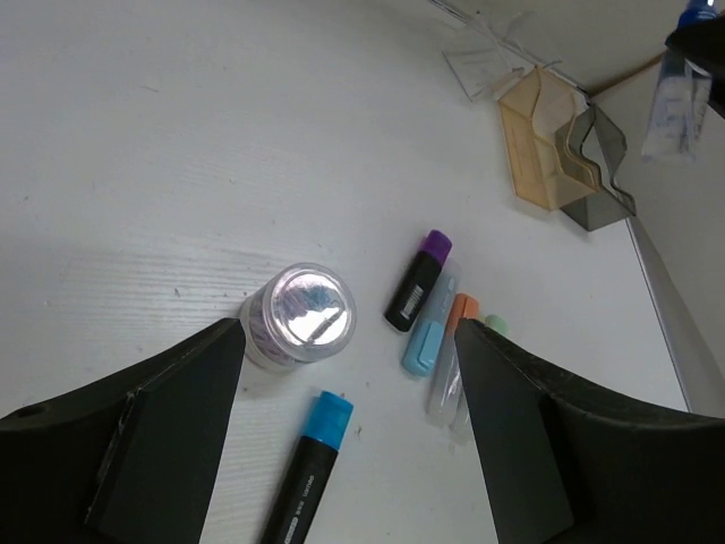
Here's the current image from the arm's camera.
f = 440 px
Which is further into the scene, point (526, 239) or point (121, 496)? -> Point (526, 239).
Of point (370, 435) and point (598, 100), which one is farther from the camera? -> Point (598, 100).
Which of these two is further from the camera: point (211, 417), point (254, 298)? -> Point (254, 298).
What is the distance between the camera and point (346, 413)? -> 293 millimetres.
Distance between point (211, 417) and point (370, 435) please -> 216 millimetres.
